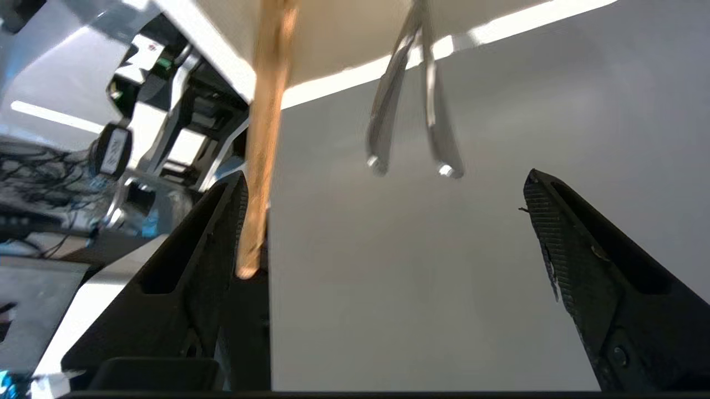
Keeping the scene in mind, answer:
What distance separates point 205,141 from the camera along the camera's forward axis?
0.70 metres

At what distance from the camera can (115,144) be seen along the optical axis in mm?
331

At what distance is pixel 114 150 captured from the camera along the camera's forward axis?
1.082ft

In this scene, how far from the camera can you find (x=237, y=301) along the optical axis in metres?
0.36

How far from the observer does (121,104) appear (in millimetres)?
596
